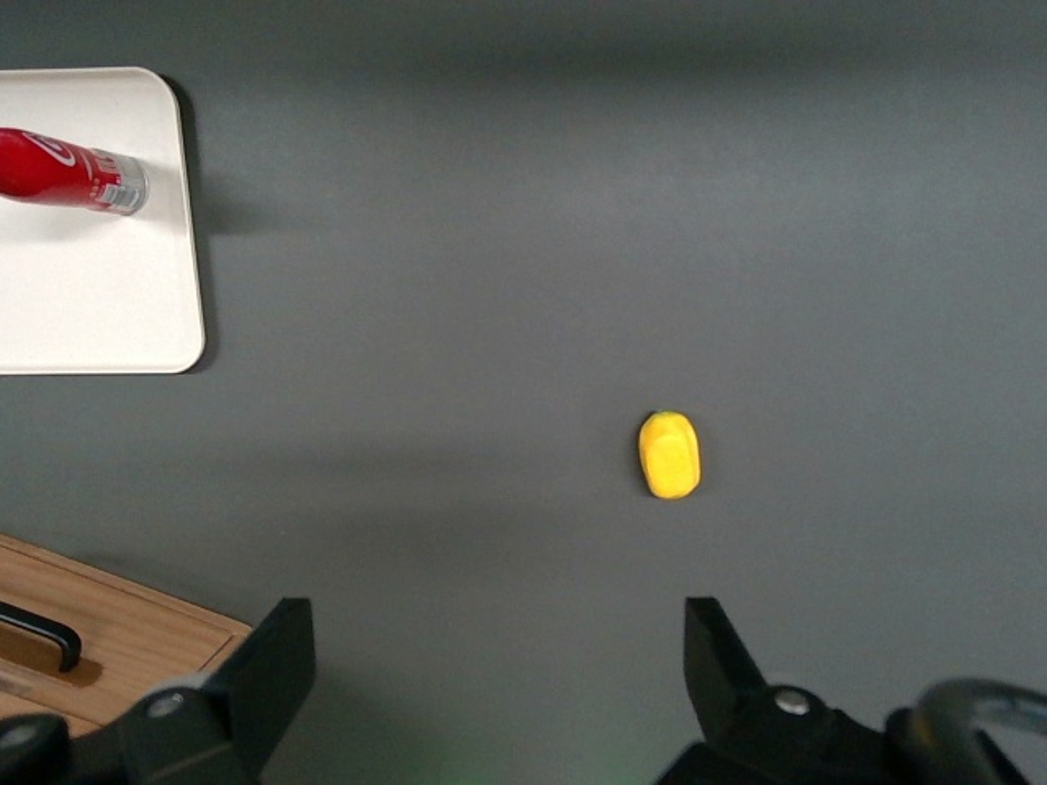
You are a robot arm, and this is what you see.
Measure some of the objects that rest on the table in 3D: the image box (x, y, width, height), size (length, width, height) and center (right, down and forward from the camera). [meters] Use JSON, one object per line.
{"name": "yellow oval object", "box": [638, 410, 62, 89], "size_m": [0.075, 0.050, 0.044], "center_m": [0.128, 0.052, 0.567]}

